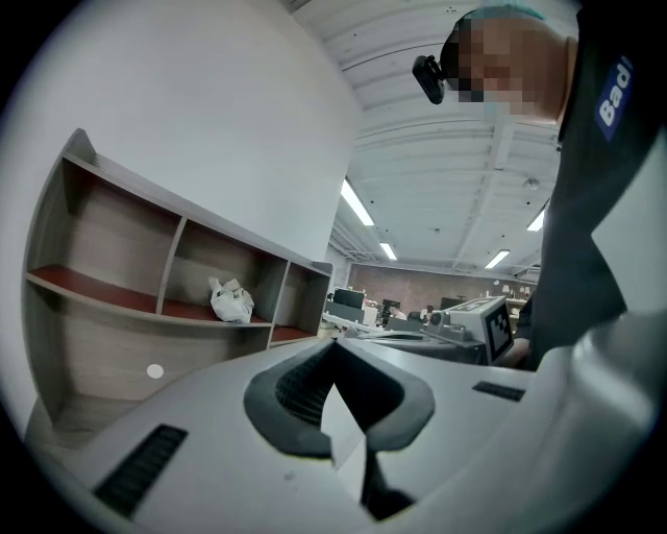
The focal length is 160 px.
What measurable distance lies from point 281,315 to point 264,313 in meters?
0.161

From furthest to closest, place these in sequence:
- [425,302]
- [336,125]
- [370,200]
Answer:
[425,302] > [370,200] > [336,125]

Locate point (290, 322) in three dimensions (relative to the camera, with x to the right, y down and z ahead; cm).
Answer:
(-19.9, 26.1, 67.3)

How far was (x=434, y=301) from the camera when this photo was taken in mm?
4682

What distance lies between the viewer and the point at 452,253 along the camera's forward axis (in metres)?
4.196

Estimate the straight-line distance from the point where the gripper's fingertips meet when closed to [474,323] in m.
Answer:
0.143

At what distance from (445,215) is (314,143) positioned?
313.6 cm

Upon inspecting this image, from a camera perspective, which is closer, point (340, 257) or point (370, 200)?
point (370, 200)

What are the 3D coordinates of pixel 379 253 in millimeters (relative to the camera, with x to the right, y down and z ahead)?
(1531, -376, 5152)

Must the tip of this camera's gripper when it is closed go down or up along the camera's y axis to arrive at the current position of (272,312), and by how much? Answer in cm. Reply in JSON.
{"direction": "down", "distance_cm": 9.4}

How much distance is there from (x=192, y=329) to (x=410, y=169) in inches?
109.90

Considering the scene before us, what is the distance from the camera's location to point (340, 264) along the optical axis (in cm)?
514.5

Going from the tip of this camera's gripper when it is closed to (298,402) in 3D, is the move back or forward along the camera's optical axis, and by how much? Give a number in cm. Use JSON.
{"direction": "back", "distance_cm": 4.2}

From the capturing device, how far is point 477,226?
2.569 metres

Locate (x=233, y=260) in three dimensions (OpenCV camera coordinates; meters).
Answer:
(-0.327, -0.016, 0.462)

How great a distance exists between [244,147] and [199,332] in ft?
2.023

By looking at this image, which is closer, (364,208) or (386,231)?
(364,208)

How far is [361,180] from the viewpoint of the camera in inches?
99.13

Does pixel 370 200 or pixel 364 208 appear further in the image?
pixel 370 200

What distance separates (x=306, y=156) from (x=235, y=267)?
61.3 cm

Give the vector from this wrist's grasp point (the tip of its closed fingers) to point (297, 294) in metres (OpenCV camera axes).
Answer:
(-0.176, 0.082, 0.594)

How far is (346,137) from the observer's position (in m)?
0.984

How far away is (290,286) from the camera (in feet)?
2.181

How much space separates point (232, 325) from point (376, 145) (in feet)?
7.938

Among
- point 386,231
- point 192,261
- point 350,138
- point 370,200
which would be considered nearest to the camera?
point 192,261

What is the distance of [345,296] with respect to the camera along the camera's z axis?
312.9cm

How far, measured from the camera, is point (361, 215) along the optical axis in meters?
2.703
